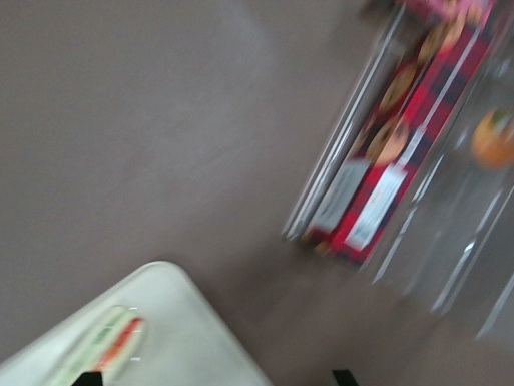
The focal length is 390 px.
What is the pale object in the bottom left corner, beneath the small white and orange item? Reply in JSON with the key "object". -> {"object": "white tray"}
Must the jaws be moved left so they line up with the spot located at <95, 351>? Reply YES or NO. -> YES
you're the gripper. is the tray located at <191, 340> less than 70 centimeters from your fingertips? Reply YES or NO. -> YES
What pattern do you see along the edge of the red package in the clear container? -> It has a dark and red checked pattern along its edge.
Estimate depth: the spot located at <387, 165>. -> 33.8 centimeters
Find the gripper displacement, left-right and up-down in the camera view, that aligns it with the spot located at <387, 165>. -> right: 13.4 centimeters, then up: 9.5 centimeters
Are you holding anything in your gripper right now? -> No, I don't see anything held between the dark gripper tips at the bottom edge of the picture.
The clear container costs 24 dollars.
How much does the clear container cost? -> The clear container costs 24 dollars.
